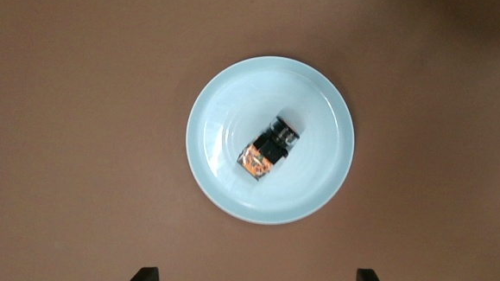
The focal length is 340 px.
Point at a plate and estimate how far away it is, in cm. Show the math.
Location: (257, 89)
Edges: (269, 56), (269, 224)
Size in pixels = 224 - 56 = 168 px
True size ≈ 18.7 cm
Depth = focal length * true size / size in pixels = 340 * 18.7 / 168 = 37.8 cm
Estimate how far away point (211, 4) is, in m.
0.358
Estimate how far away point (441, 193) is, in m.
0.403
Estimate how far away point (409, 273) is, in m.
0.422
